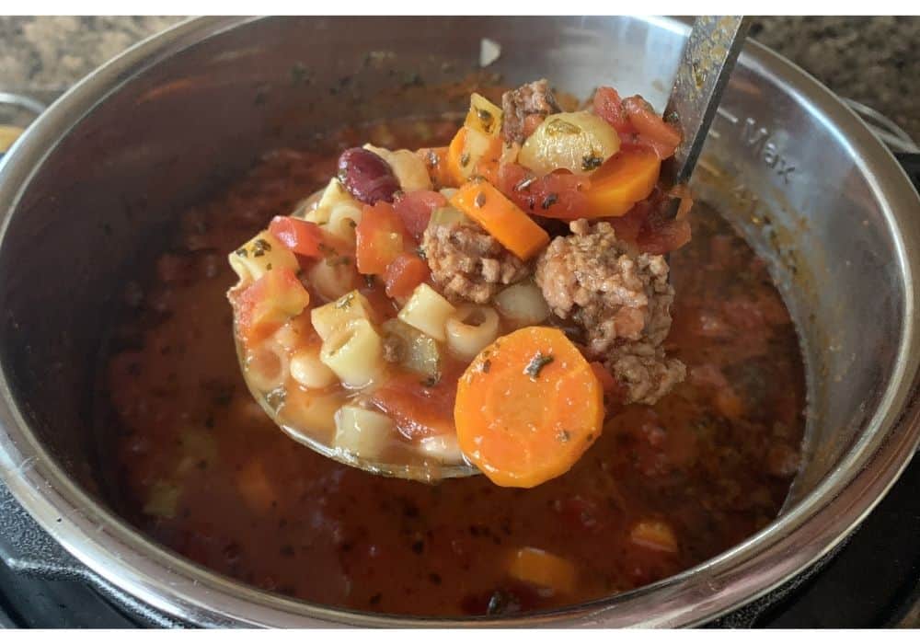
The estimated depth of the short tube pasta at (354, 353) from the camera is 24 centimetres.
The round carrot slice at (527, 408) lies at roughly 23 centimetres from the camera.
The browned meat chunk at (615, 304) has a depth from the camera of 23 centimetres.
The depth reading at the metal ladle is 24 centimetres.
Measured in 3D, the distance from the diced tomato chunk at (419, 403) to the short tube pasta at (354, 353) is 2 centimetres.
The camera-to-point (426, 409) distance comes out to 24 centimetres.
